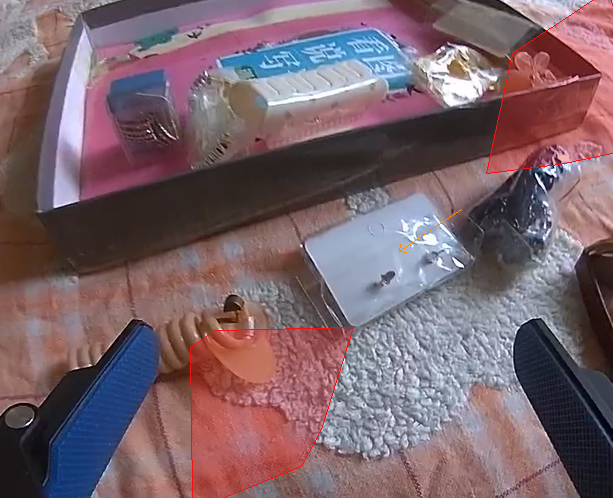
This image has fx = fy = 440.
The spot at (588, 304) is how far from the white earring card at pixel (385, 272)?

9.6 cm

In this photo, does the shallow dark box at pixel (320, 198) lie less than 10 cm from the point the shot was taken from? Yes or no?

no

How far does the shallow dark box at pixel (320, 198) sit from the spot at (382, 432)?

Looks like 10.4 cm.

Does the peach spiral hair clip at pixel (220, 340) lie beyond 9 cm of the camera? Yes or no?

yes

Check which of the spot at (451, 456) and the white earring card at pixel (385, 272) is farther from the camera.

It's the white earring card at pixel (385, 272).

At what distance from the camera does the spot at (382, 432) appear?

Somewhere near 14.4 cm.

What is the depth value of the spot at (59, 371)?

Roughly 15.2 cm.

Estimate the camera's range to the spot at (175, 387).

Depth: 15.3 cm.

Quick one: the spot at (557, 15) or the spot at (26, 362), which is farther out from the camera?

The spot at (557, 15) is the farther one.

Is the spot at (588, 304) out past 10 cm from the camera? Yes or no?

yes

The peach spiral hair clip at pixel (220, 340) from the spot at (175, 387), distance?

The distance is about 2.9 cm.

